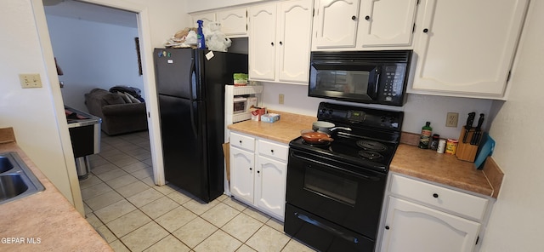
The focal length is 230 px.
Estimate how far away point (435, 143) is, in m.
1.732
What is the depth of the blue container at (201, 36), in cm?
215.2
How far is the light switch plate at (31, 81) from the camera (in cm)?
169.4
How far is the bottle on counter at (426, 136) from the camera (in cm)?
175.1
